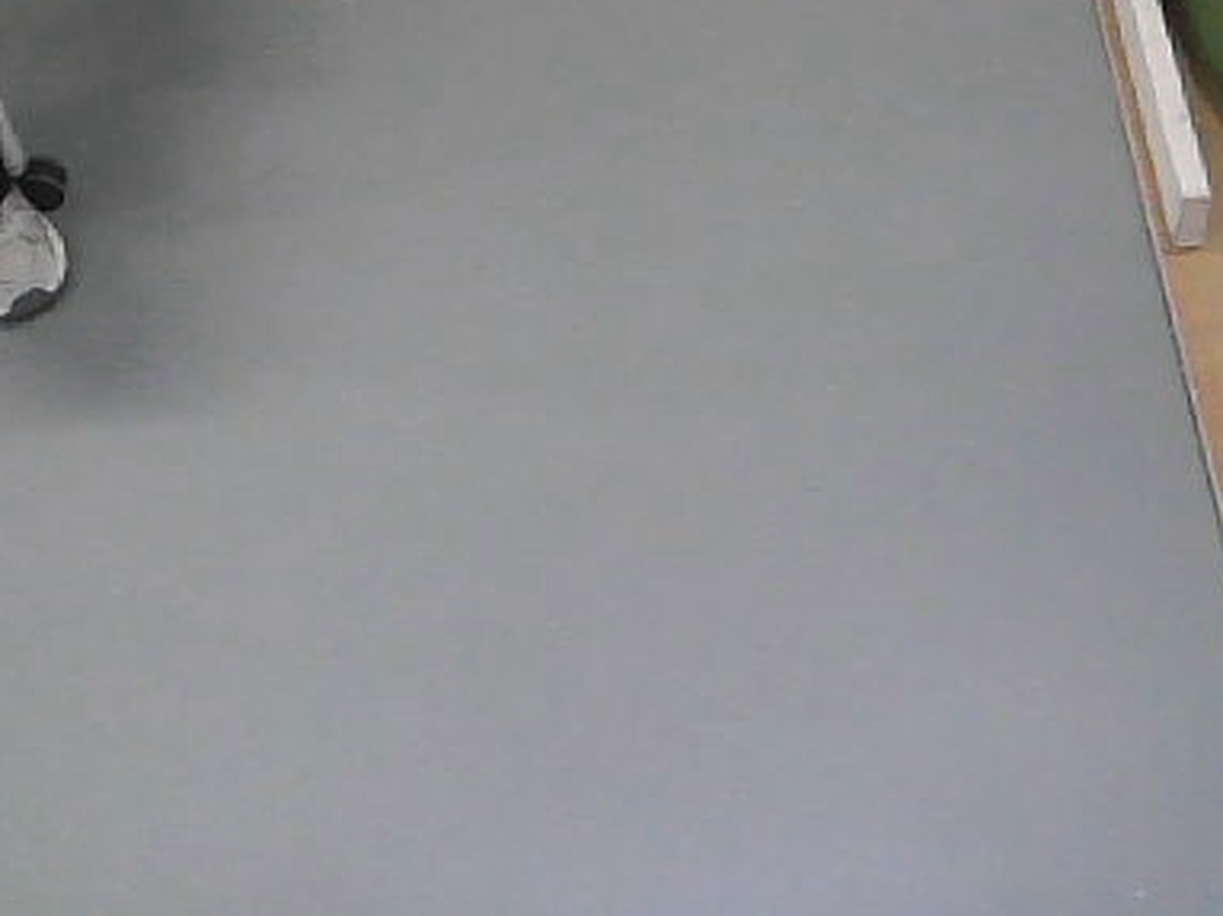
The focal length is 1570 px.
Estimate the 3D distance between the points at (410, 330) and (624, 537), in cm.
36.2
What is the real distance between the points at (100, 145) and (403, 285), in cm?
51.1
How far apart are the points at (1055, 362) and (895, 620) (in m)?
0.366
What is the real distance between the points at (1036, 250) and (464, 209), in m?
0.659
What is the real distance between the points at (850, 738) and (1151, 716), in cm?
26.9
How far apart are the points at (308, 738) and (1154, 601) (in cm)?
78.2
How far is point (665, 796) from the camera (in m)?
1.350
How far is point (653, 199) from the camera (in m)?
1.841
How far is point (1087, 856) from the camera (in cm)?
133.9
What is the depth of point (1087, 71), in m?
1.949
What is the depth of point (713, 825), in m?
1.344
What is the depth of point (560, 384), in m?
1.650
